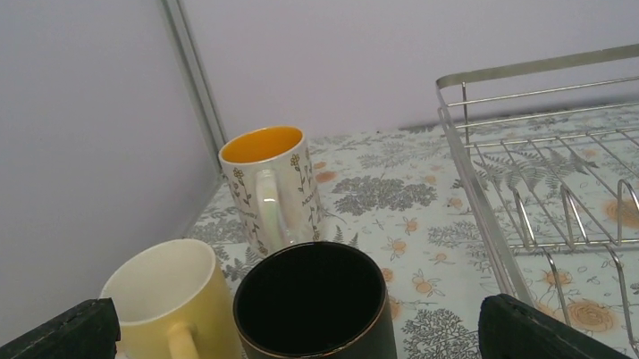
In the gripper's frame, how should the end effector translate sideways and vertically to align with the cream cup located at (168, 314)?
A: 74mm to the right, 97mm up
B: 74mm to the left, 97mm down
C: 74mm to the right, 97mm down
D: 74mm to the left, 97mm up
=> B
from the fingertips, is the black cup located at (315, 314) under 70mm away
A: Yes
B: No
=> B
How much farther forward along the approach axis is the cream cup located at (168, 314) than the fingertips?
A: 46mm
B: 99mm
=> B
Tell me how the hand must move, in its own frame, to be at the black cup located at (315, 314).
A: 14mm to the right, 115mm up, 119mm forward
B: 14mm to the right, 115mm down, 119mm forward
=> B
